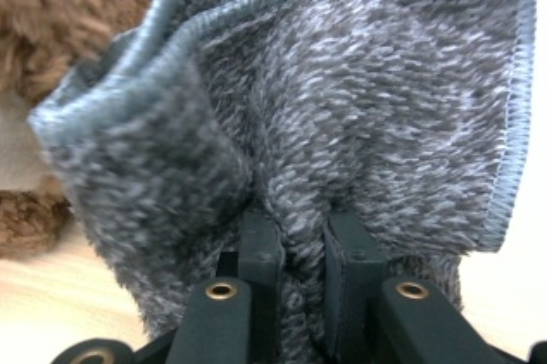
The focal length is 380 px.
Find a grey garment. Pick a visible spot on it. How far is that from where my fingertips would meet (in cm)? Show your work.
Where the fingertips would meet: at (291, 228), depth: about 11.2 cm
Grey garment: at (311, 107), depth: about 8.6 cm
Ahead = object depth - fingertip depth = 8.6 - 11.2 = -2.6 cm
Right of the fingertips: about 0.3 cm
Down from the fingertips: about -2.9 cm
Total distance = sqrt(ahead^2 + right^2 + down^2) = sqrt((-2.6)^2 + 0.3^2 + (-2.9)^2) = 3.9 cm
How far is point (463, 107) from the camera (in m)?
0.089
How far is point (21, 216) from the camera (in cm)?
18.0
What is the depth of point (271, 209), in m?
0.093
